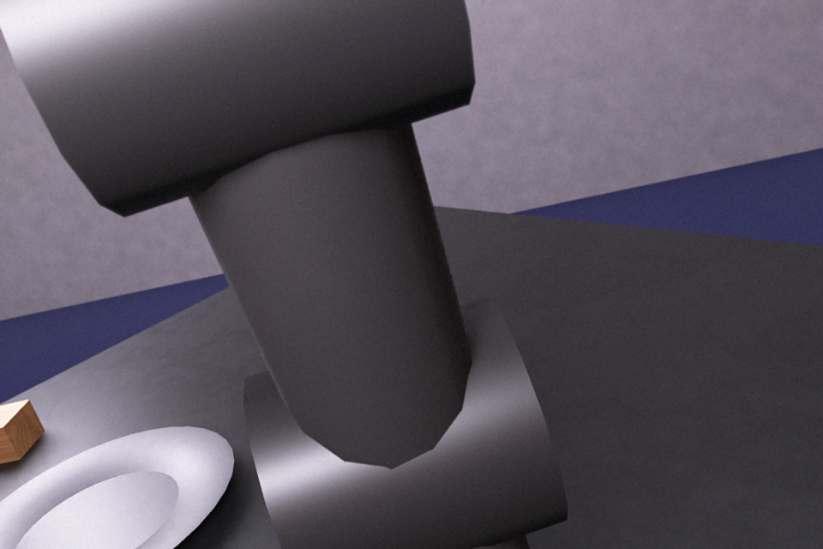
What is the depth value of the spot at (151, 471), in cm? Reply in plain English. It's roughly 75.9cm from the lens.
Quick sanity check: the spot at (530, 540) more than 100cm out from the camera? No.
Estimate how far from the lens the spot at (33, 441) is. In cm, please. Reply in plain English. Around 89.3cm.
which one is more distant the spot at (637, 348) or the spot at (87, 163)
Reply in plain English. Farther: the spot at (637, 348)
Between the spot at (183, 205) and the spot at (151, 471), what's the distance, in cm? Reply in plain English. Just about 304.5cm.
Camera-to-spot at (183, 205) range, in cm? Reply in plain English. It's about 368.7cm away.
